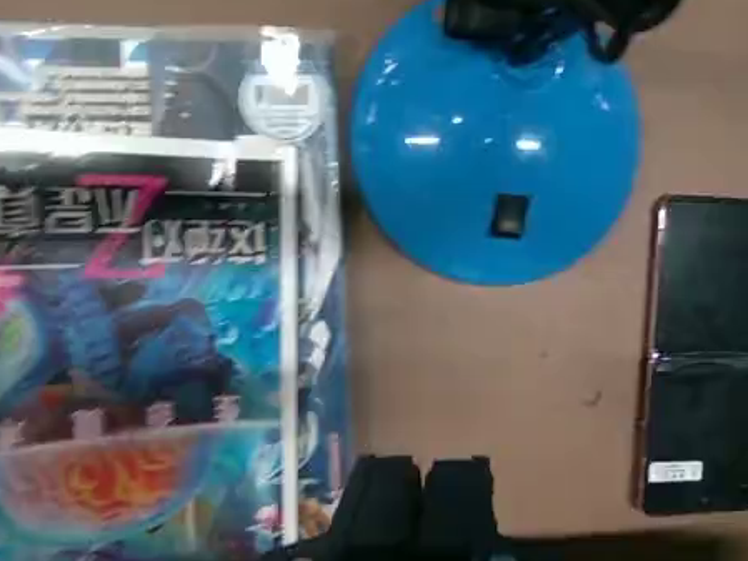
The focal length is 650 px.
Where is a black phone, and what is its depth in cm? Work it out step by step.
Pixel: (715, 292)
Edges: (698, 512), (722, 198)
Size in the image = √((722 − 698)² + (512 − 198)²) = 315 px
Real size ≈ 16.7 cm
Distance = focal length × real size / size in the image = 650 × 16.7 / 315 = 34.5 cm
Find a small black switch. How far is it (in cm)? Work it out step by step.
Pixel: (508, 222)
Edges: (506, 237), (513, 196)
Size in the image = √((513 − 506)² + (237 − 196)²) = 42 px
Real size ≈ 1.8 cm
Distance = focal length × real size / size in the image = 650 × 1.8 / 42 = 27.9 cm
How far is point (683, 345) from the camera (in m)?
0.334
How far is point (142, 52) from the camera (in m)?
0.266
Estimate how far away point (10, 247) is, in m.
0.237
